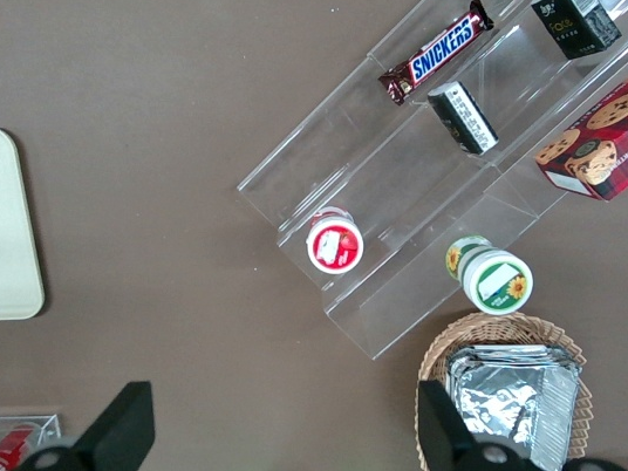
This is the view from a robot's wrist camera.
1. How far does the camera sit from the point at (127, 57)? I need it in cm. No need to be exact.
That's 56 cm.
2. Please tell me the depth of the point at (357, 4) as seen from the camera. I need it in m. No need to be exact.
The point at (357, 4) sits about 0.54 m away.
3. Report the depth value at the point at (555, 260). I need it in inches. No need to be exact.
It's about 25 in away.
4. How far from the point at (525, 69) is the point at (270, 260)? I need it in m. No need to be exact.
Best guess: 0.40 m.
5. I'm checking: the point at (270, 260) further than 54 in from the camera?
Nope
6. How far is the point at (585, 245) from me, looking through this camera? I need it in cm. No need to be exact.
The depth is 62 cm.
